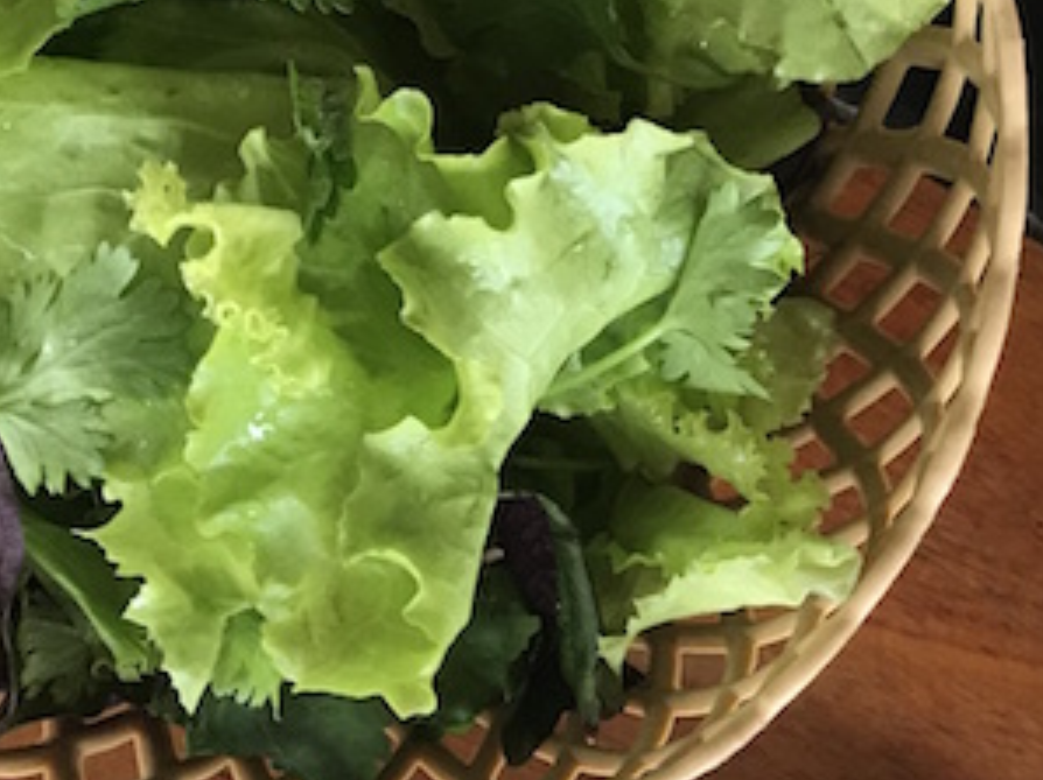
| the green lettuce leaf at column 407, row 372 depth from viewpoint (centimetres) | 41 |
